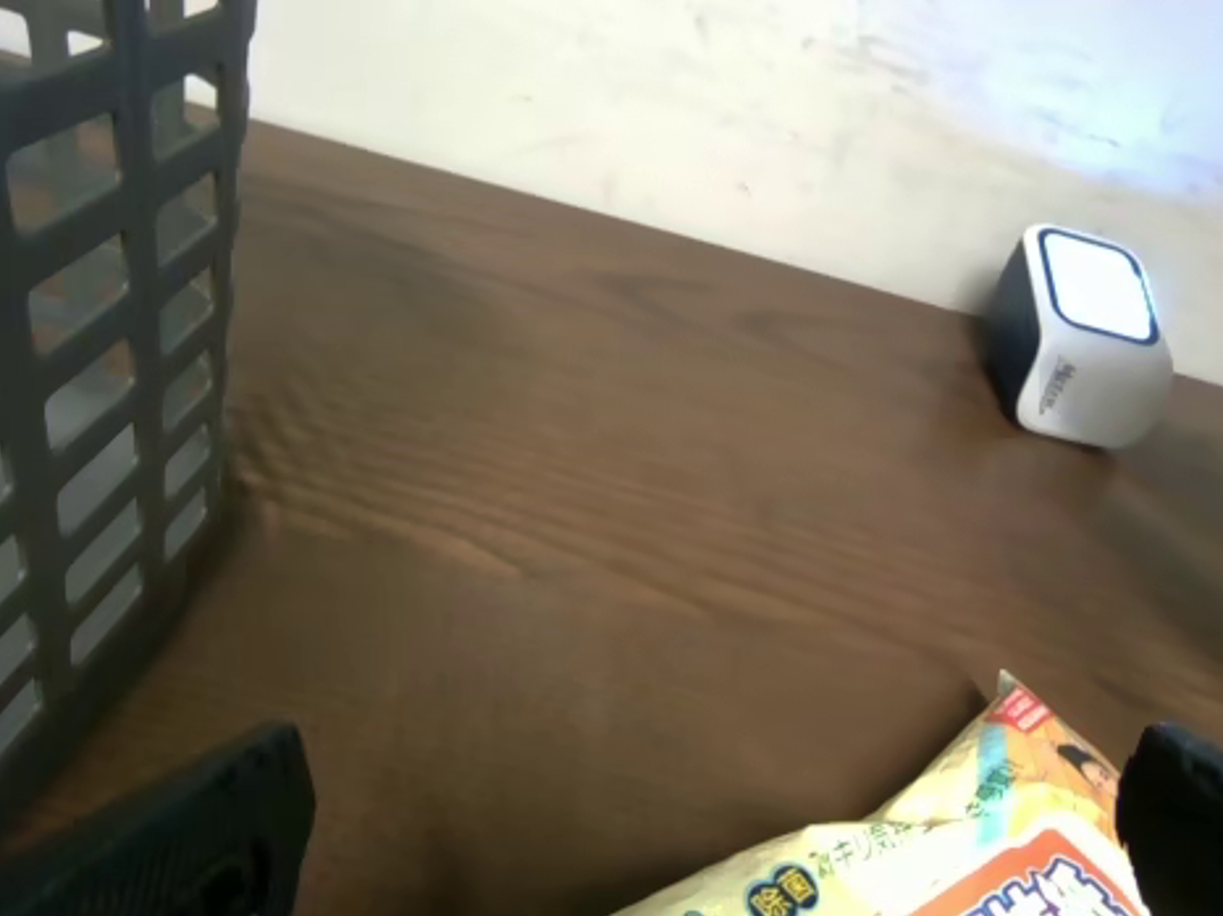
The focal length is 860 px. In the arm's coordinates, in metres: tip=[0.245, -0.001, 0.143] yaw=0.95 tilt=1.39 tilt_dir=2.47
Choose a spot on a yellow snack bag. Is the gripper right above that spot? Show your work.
Yellow snack bag: at (985, 862)
Spot straight below the gripper: below the image
Gap right in the image ≈ 0.107 m
Gap up in the image ≈ 0.060 m
Image right, in the arm's axes = (cos(yaw), sin(yaw)) = (cos(0.95), sin(0.95)) = (0.582, 0.813)
Image up, in the arm's axes = (-sin(yaw), cos(yaw)) = (-0.813, 0.582)
Move = gap right × image right + gap up × image up = 0.107 × (0.582, 0.813) + 0.060 × (-0.813, 0.582) = (0.013, 0.122) m
Goal = tip + move = (0.245, -0.001) + (0.013, 0.122) = (0.258, 0.121) m
Length of the move = √(0.013² + 0.122²) = 0.123 m
Lined up (within 0.02 m)? 0.123 ≥ 0.02, so no
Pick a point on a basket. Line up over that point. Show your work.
Basket: at (53, 103)
Spot straight below the gripper: below the image
Gap right in the image ≈ -0.108 m
Gap up in the image ≈ 0.077 m
Image right, in the arm's axes = (cos(yaw), sin(yaw)) = (cos(0.95), sin(0.95)) = (0.582, 0.813)
Image up, in the arm's axes = (-sin(yaw), cos(yaw)) = (-0.813, 0.582)
Move = gap right × image right + gap up × image up = -0.108 × (0.582, 0.813) + 0.077 × (-0.813, 0.582) = (-0.125, -0.043) m
Goal = tip + move = (0.245, -0.001) + (-0.125, -0.043) = (0.120, -0.044) m
Length of the move = √((-0.125)² + (-0.043)²) = 0.132 m
Lined up before the move (within 0.02 m)? 0.132 ≥ 0.02, so no
